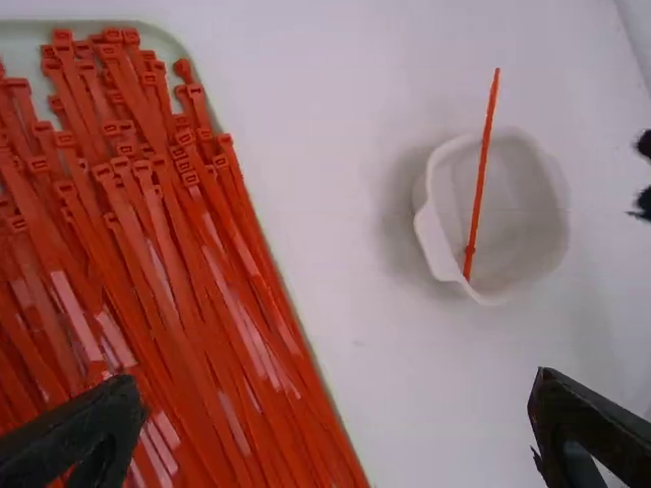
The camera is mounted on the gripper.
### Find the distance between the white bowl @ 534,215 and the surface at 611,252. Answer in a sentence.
It comes to 208 millimetres.

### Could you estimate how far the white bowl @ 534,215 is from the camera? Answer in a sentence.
The white bowl @ 534,215 sits about 422 millimetres away.

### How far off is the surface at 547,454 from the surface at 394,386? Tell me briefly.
Approximately 226 millimetres.

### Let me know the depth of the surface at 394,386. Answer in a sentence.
It's about 305 millimetres away.

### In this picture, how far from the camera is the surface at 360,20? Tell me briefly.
Close to 358 millimetres.

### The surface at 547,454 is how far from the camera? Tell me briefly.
About 87 millimetres from the camera.

